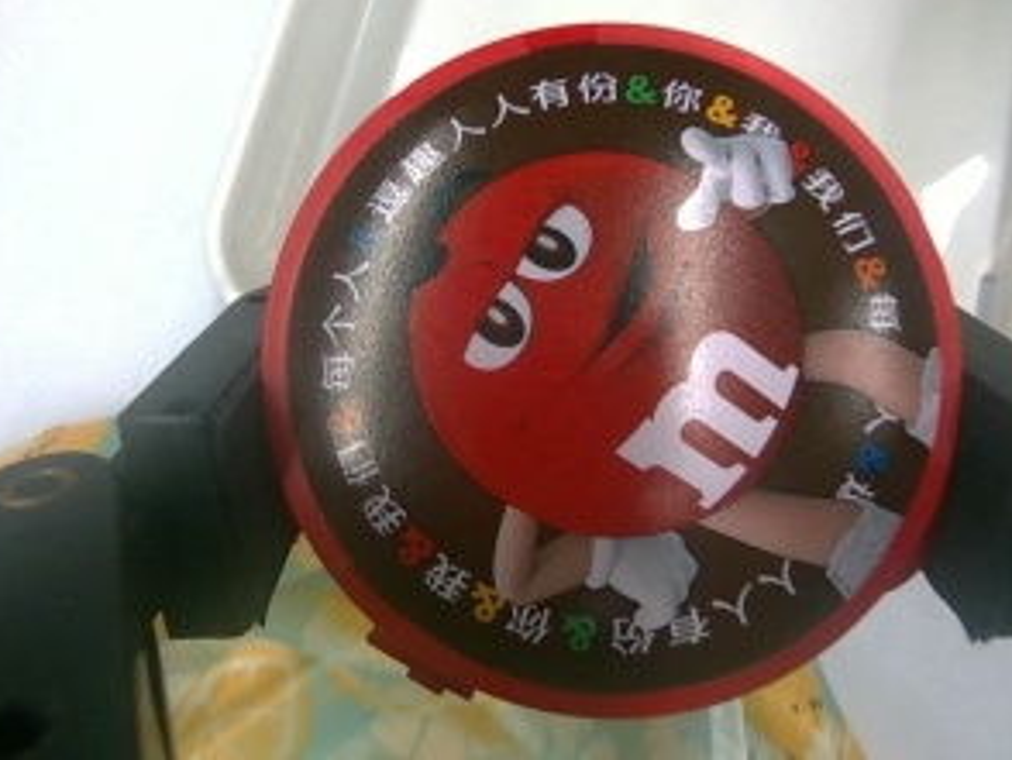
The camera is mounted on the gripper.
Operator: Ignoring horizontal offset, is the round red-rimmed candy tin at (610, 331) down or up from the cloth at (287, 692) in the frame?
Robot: up
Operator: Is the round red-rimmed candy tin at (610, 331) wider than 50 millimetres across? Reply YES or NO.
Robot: YES
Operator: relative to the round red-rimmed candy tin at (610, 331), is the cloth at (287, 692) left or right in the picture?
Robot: left
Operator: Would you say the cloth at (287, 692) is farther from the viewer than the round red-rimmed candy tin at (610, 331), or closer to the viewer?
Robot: farther
